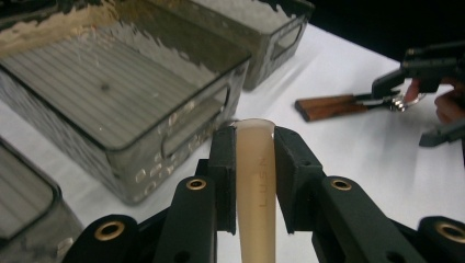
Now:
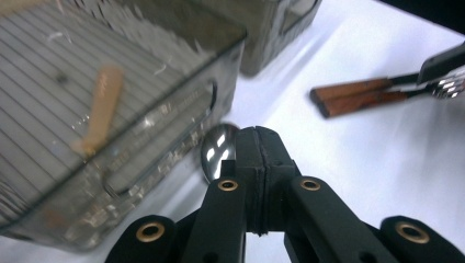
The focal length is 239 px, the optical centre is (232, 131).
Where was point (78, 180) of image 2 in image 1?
[154, 133]
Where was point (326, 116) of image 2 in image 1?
[307, 120]
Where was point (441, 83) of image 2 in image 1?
[393, 101]
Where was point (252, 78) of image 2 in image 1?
[250, 92]
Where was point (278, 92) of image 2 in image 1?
[270, 103]
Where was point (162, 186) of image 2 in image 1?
[187, 164]
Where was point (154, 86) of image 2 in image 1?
[175, 94]
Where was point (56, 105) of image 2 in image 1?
[101, 106]
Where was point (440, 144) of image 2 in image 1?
[393, 142]
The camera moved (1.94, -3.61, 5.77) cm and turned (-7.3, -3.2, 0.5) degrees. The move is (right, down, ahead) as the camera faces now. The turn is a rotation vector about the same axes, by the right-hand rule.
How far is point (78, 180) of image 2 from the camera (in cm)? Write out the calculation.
Match in image 1: (154, 133)
Lens distortion: small
With the camera's turn undone = (154, 133) rotated by (7.3, 3.2, -0.5) degrees = (168, 103)
Disparity in x = 168 - 78 = 90 px
Pixels from centre = 168 - 232 = -64 px
Depth = (focal length · move right - pixels from centre · move ahead) / disparity = (239 · 1.94 - (-64) · 5.77) / 90 = (463.66 - (-369.28)) / 90 = 832.94 / 90 = 9.3 cm
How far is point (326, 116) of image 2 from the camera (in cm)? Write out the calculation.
Match in image 1: (307, 120)
Lens distortion: small
With the camera's turn undone = (307, 120) rotated by (7.3, 3.2, -0.5) degrees = (323, 88)
Disparity in y = 88 - 116 = -28 px
Pixels from centre = 88 - 131 = -43 px
Depth = (focal length · move down - pixels from centre · move ahead) / disparity = (239 · (-3.61) - (-43) · 5.77) / (-28) = (-862.79 - (-248.11)) / (-28) = -614.68 / (-28) = 22.0 cm
